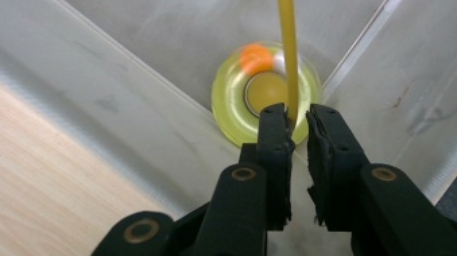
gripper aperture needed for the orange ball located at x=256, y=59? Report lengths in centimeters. approximately 2.2 cm
